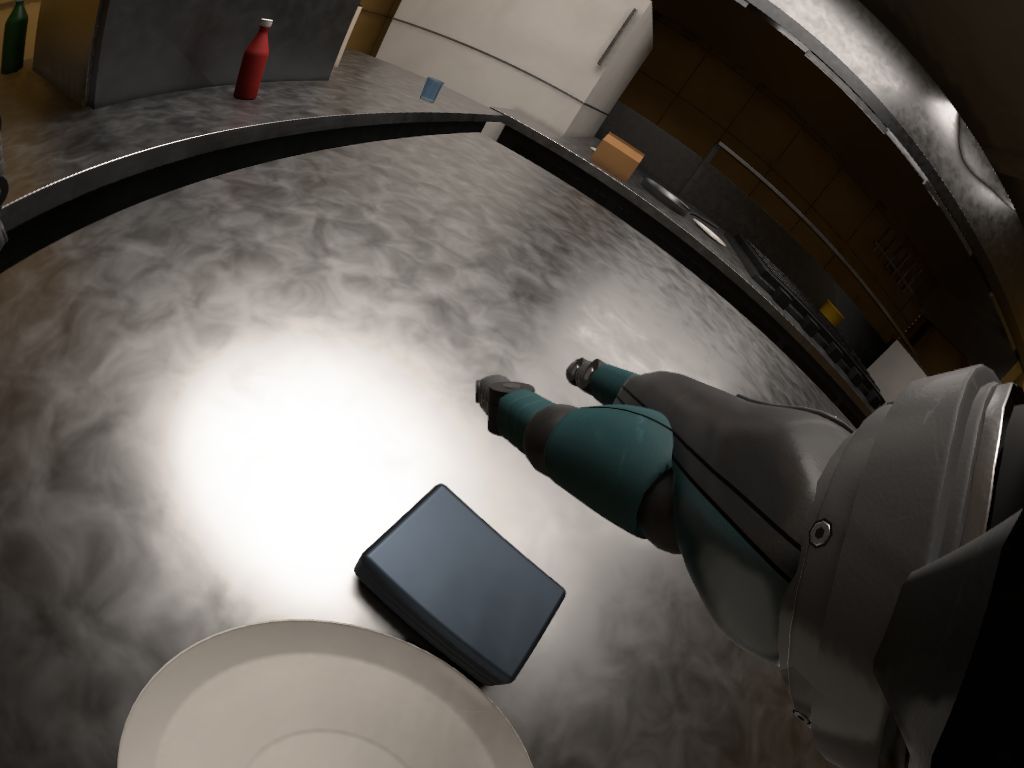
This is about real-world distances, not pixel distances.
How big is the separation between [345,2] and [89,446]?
1.330 m

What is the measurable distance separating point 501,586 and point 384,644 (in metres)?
0.089

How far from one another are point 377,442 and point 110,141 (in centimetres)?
71.5

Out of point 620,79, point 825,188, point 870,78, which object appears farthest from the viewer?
point 825,188

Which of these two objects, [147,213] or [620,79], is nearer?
[147,213]

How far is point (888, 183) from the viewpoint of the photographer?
7.502 feet

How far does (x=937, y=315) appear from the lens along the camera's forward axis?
2.831 meters

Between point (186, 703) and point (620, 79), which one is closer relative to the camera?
point (186, 703)

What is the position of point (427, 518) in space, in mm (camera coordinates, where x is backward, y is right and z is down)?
(-273, -58, 92)

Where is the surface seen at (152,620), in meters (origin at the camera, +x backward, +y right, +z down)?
(-0.160, -0.223, 0.147)

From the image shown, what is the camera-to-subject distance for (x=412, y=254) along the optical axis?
0.554 meters

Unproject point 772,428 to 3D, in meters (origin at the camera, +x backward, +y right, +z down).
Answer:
(-0.063, 0.045, 0.008)

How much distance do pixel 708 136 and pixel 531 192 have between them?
3.651 metres

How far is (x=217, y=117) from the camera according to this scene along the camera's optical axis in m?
0.561

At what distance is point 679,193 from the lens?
3131 mm

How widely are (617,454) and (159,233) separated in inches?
21.43

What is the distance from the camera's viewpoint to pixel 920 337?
312.5cm

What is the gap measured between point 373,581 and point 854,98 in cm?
306.4

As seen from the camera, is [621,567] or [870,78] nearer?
[621,567]

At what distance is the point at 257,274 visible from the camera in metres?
0.389

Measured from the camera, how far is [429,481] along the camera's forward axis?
0.339 meters

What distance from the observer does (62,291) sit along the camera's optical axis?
0.769 feet

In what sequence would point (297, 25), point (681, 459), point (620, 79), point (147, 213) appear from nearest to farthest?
point (681, 459), point (147, 213), point (297, 25), point (620, 79)
